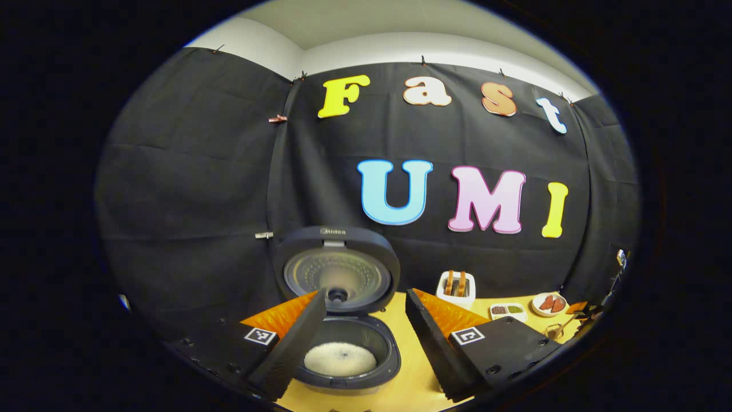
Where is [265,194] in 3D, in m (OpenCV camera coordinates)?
(-0.543, -0.094, 0.873)

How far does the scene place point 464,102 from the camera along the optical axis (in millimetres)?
641

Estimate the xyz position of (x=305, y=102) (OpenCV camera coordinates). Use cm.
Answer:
(-37.7, -75.9, 90.0)

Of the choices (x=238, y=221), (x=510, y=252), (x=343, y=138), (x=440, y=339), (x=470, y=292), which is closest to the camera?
(x=440, y=339)

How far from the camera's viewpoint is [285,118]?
0.887m

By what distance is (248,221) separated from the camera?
2.533 ft

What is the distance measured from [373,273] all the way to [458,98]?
93.5cm

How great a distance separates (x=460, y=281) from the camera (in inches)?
18.75

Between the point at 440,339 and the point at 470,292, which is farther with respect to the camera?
the point at 470,292

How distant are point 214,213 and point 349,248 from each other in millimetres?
711

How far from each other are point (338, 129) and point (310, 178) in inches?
12.77

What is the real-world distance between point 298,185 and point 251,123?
0.477 metres

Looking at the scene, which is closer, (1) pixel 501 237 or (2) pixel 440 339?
(2) pixel 440 339

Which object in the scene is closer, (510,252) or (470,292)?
(470,292)

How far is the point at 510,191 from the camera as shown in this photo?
59.1cm

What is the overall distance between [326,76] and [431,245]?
1250 mm

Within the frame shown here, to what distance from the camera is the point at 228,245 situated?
655 millimetres

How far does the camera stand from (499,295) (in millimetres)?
581

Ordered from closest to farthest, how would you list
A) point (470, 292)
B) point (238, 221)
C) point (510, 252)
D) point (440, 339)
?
point (440, 339) → point (470, 292) → point (510, 252) → point (238, 221)

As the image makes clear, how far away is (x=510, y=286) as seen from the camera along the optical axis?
1.852ft

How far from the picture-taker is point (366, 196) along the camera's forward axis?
805 millimetres

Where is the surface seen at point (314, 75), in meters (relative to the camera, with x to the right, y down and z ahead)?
(-0.354, -1.031, 0.875)

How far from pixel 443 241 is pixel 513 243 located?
0.327 m
